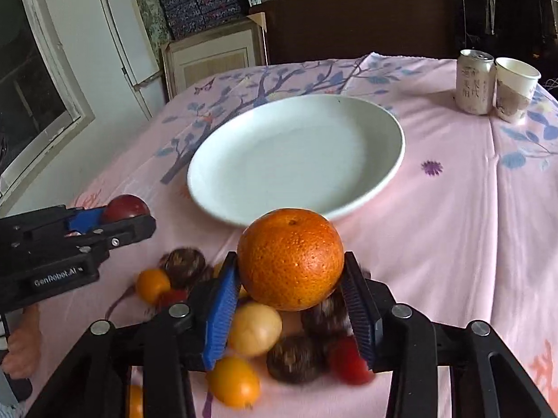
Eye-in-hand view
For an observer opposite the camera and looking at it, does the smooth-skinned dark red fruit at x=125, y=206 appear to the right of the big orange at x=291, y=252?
Yes.
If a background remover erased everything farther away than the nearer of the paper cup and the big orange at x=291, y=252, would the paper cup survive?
No.
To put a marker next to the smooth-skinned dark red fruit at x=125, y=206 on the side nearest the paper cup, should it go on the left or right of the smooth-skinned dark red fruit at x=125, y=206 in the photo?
Right.
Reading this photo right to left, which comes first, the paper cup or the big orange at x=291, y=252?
The paper cup.
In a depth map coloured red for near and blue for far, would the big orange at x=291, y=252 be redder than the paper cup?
Yes.
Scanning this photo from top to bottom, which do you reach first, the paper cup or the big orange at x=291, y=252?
The paper cup.
